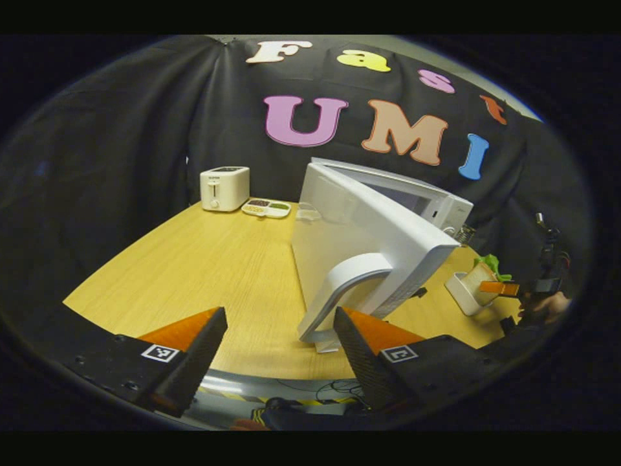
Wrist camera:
<question>How far away from the viewer does the spot at pixel (405, 211) sit? Reply in plain English.</question>
<answer>Around 153 millimetres.</answer>
<question>i need the depth for the spot at pixel (119, 155)
Reply in plain English.</question>
<answer>It's 413 millimetres away.</answer>
<question>Please report the distance between the lens and the spot at pixel (205, 203). Reply in plain English.</question>
<answer>Estimated at 626 millimetres.</answer>
<question>Checking: how far is the spot at pixel (130, 205) from my camera right now? Reply in plain English.</question>
<answer>Around 549 millimetres.</answer>
<question>How far is the spot at pixel (146, 228) from where the picture was taken? Reply in plain English.</question>
<answer>Somewhere near 674 millimetres.</answer>
<question>Find the real distance, not the image one, between the spot at pixel (130, 205) and the spot at pixel (146, 228). Reply in plain English.</question>
<answer>Close to 162 millimetres.</answer>
<question>How far is the spot at pixel (348, 271) from me, looking through this camera? Reply in plain English.</question>
<answer>Depth: 144 millimetres.</answer>
